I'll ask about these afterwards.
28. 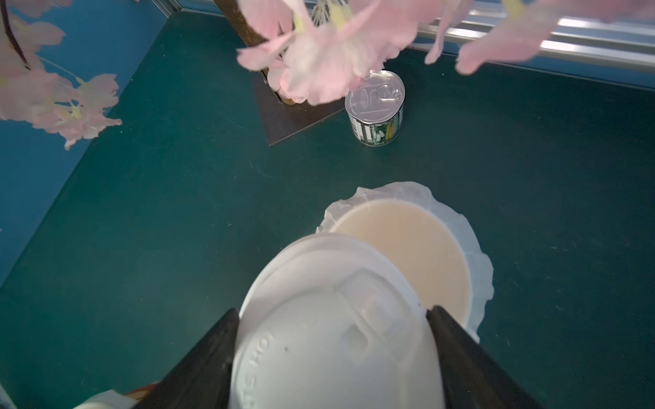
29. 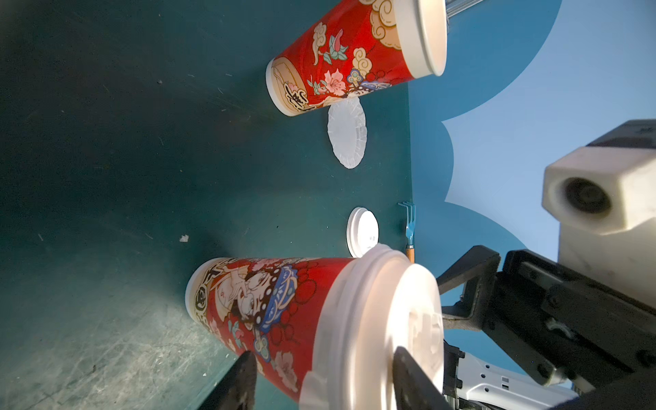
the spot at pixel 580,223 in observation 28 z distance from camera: 0.27m
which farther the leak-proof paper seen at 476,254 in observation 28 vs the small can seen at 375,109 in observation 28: the small can
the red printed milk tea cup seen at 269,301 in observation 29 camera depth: 0.12m
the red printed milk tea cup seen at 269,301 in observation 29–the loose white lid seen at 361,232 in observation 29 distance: 0.29m
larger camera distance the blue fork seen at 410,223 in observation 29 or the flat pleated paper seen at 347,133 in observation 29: the blue fork
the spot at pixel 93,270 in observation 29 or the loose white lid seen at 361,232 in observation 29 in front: the spot at pixel 93,270 in observation 29
